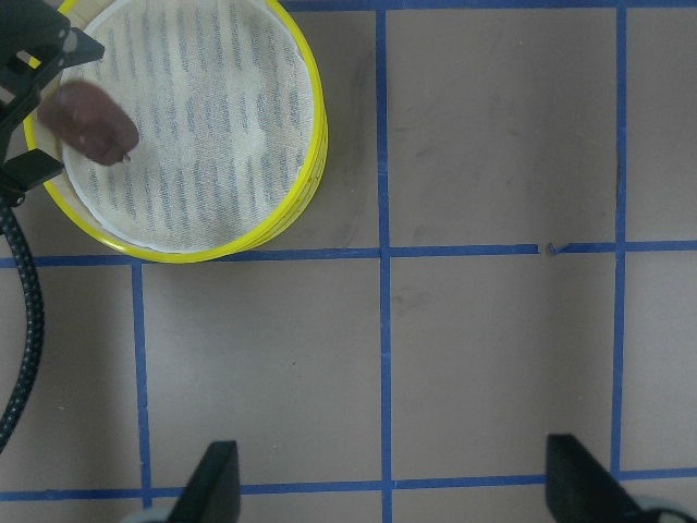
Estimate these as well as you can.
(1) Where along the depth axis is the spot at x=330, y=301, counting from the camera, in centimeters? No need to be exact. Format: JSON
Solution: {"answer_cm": 50}
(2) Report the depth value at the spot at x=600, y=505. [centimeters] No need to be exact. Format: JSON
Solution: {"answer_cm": 11}
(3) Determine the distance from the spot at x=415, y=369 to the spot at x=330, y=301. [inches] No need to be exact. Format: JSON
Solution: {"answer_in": 4}
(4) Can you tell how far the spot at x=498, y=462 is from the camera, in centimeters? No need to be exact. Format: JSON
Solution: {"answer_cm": 52}
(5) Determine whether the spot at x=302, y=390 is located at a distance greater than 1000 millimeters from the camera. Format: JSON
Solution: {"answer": false}
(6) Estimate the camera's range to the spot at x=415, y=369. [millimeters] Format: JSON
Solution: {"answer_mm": 509}
